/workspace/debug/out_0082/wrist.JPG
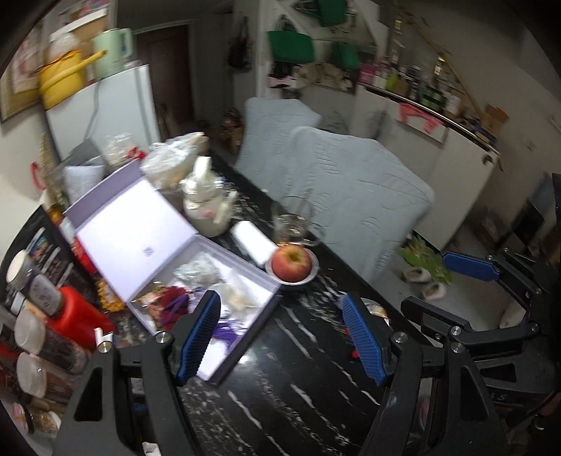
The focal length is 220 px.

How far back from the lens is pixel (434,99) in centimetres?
Estimated at 94.8 centimeters.
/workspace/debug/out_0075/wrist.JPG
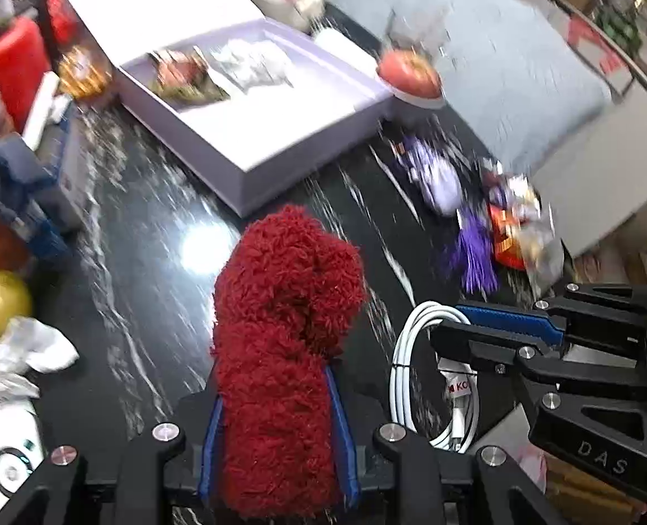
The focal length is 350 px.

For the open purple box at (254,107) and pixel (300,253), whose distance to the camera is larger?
Farther: the open purple box at (254,107)
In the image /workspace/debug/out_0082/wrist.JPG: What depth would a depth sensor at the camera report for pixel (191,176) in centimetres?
Looks like 44.6 centimeters.
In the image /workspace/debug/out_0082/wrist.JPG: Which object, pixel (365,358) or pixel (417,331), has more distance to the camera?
I'd go with pixel (417,331).
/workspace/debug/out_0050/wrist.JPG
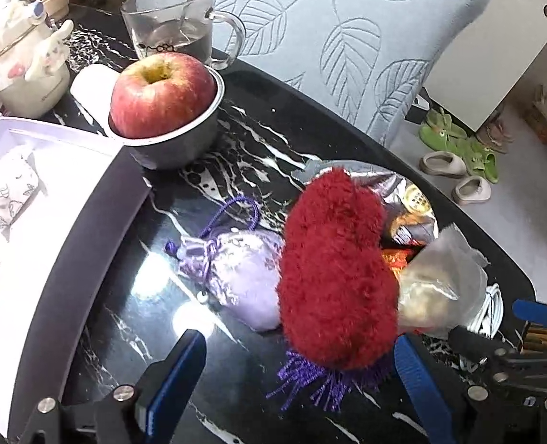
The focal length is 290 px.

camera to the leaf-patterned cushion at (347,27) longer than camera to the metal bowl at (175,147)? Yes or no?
Yes.
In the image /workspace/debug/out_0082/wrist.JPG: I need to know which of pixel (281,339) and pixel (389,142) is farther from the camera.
Pixel (389,142), I'd say.
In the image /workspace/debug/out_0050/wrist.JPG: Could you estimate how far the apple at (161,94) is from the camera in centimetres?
Looks like 17.1 centimeters.
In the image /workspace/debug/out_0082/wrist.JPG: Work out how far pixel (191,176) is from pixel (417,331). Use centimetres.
Straight line: 62.0 centimeters.
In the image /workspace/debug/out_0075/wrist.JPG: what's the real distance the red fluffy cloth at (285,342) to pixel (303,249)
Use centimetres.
It comes to 2.9 centimeters.
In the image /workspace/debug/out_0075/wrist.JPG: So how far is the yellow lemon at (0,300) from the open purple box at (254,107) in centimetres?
roughly 32.5 centimeters
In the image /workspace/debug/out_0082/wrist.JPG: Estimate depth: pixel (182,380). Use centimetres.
Pixel (182,380) sits about 6.1 centimeters away.
